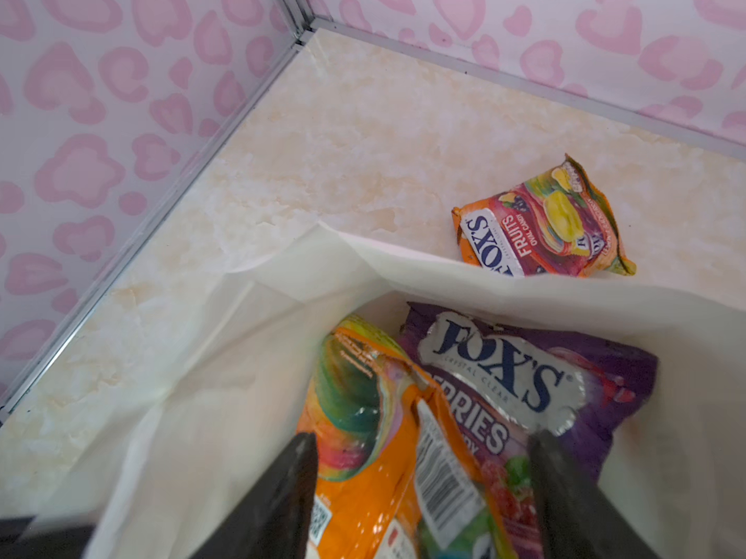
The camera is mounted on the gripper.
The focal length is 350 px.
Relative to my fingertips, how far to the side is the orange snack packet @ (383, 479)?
1.4 cm left
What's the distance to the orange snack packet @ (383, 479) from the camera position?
about 12.9 cm
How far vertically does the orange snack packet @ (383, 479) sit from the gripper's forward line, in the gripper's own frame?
4.0 cm down
